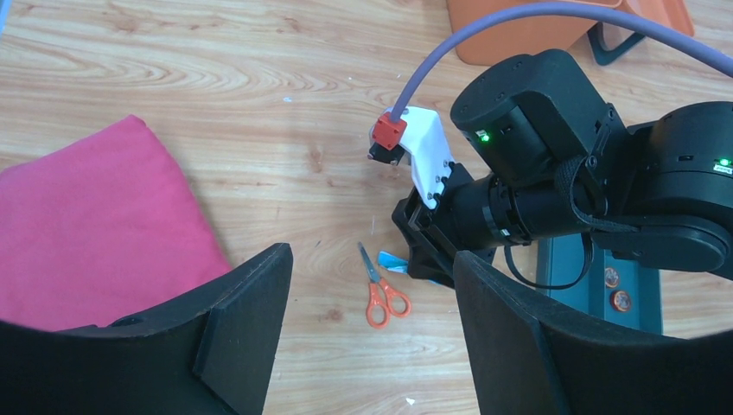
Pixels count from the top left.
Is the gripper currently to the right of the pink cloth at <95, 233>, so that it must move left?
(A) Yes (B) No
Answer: A
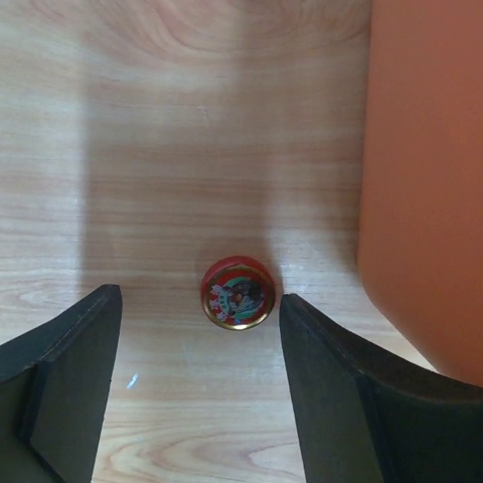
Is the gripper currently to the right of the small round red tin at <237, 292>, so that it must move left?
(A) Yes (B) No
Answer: B
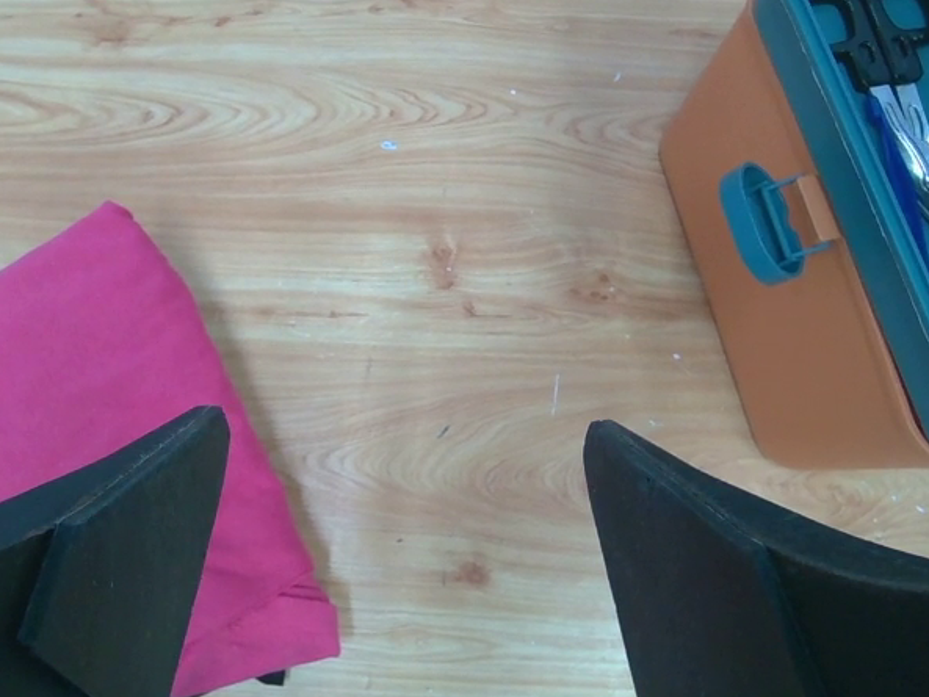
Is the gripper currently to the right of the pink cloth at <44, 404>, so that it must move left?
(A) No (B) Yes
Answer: B
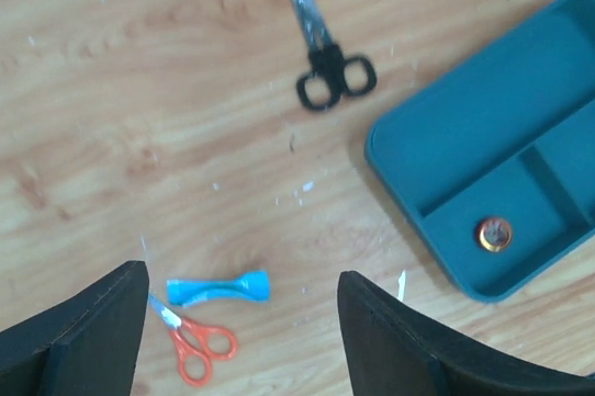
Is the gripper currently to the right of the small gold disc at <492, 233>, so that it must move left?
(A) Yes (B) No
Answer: B
